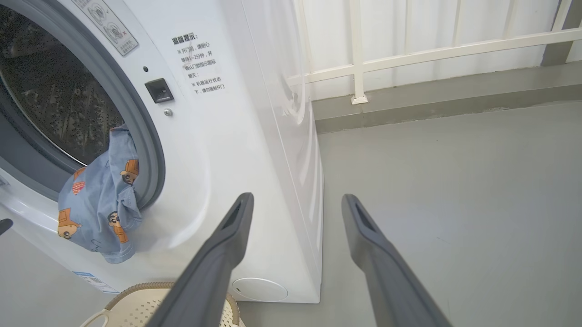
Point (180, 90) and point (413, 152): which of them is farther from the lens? point (413, 152)
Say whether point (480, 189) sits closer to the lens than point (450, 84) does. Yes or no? yes
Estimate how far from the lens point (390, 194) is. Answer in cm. ~55.7 centimeters
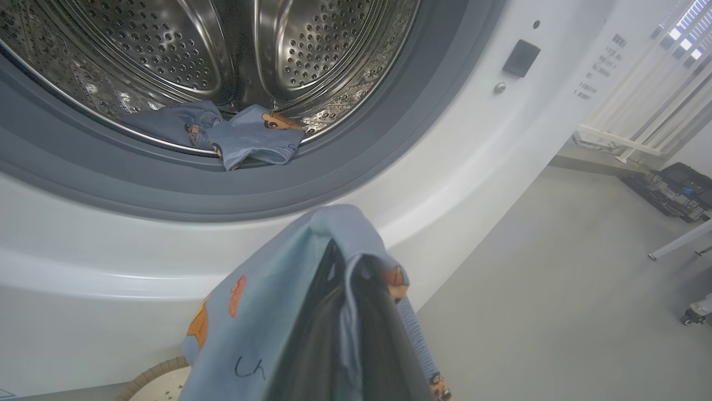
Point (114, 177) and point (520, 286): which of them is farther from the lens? point (520, 286)
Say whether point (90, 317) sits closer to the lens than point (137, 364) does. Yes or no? yes
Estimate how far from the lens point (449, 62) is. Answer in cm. ~18.1 centimeters
